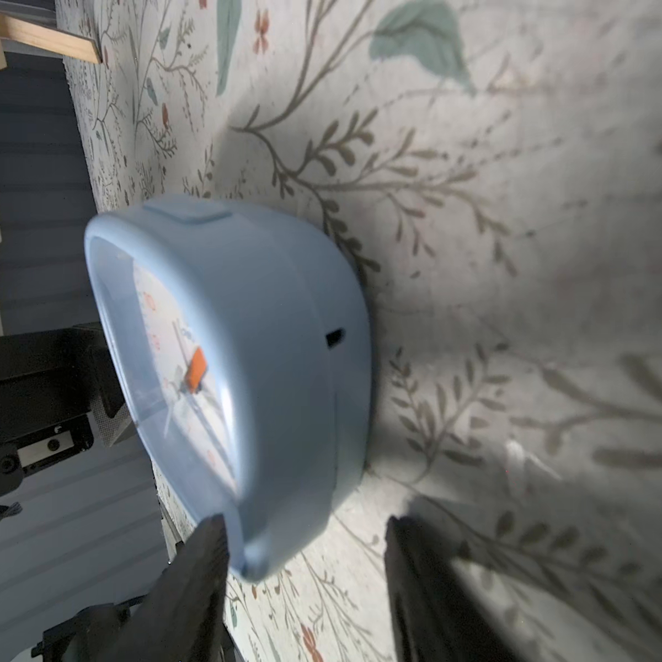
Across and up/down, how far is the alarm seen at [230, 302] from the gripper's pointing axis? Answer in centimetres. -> 1.7 centimetres left and 5.8 centimetres up
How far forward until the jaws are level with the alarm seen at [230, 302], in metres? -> 0.005 metres
